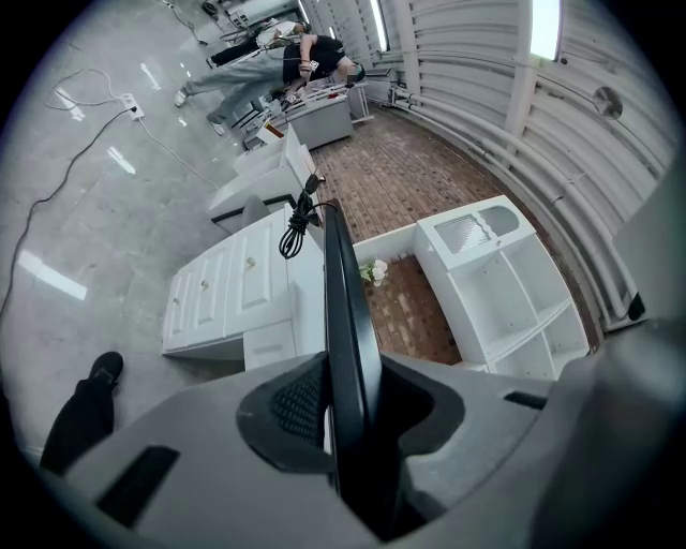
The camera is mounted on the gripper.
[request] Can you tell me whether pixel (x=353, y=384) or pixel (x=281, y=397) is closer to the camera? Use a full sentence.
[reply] Comparing pixel (x=353, y=384) with pixel (x=281, y=397), the nearer to the camera is pixel (x=281, y=397).
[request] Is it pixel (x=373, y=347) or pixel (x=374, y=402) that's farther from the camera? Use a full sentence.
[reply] When pixel (x=373, y=347) and pixel (x=374, y=402) are compared by camera distance, the farther is pixel (x=373, y=347).
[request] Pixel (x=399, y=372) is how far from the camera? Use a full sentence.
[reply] Pixel (x=399, y=372) is at a depth of 7.8 cm.
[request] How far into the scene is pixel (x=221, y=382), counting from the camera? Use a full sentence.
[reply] The distance between the camera and pixel (x=221, y=382) comes out to 6.0 cm.
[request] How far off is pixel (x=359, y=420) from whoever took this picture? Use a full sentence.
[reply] The estimated depth of pixel (x=359, y=420) from the camera is 7.2 cm.
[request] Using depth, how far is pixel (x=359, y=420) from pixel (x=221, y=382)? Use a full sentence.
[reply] The direct distance between pixel (x=359, y=420) and pixel (x=221, y=382) works out to 7.6 cm.
